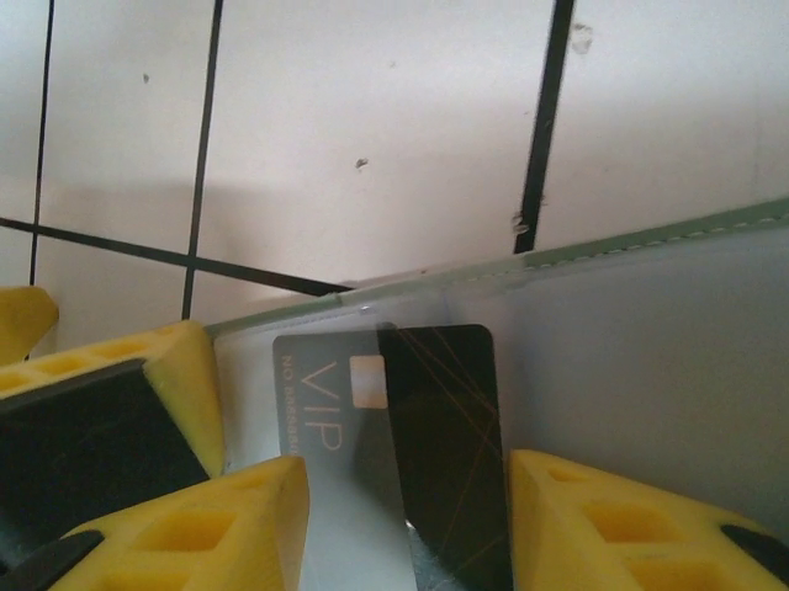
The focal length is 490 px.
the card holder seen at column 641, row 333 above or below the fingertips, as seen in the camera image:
Above.
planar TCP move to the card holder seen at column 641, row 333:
Right 0.04 meters; up 0.03 meters.
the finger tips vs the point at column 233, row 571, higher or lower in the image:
Higher.
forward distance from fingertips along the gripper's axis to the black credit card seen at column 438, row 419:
0.01 meters.
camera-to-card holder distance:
0.09 meters.
